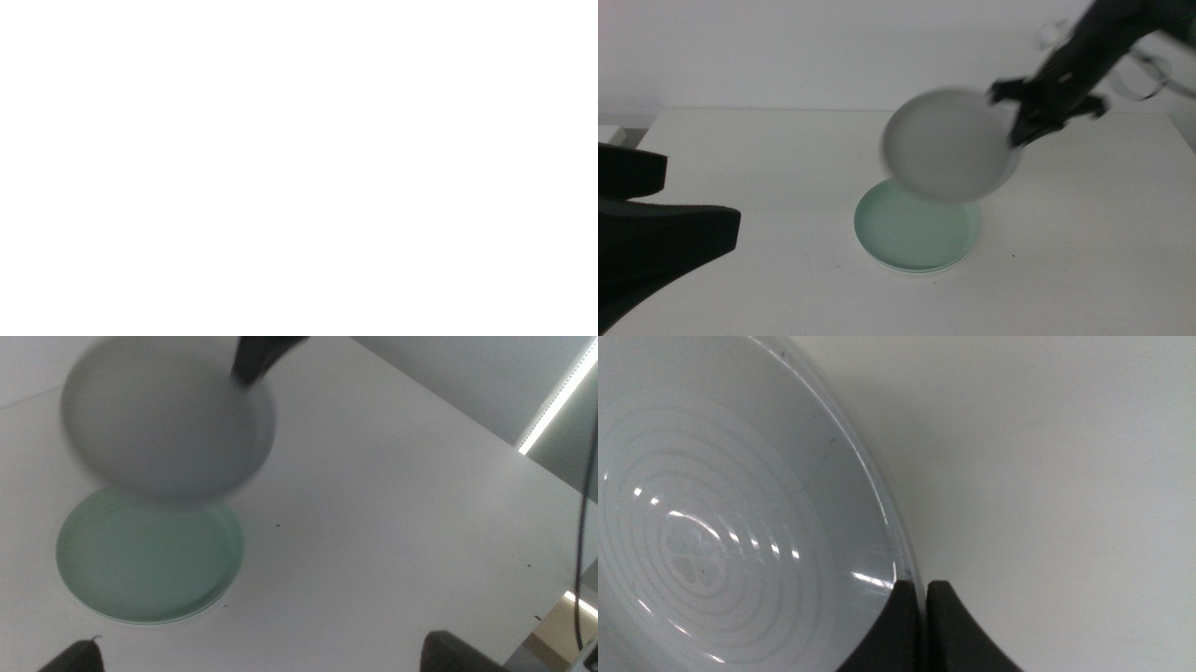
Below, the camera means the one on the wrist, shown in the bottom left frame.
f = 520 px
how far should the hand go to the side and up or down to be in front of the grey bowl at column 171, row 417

left: 2.5 inches; up: 0.4 inches

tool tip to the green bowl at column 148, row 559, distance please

16.7 inches

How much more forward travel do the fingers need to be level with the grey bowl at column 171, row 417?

12.8 inches

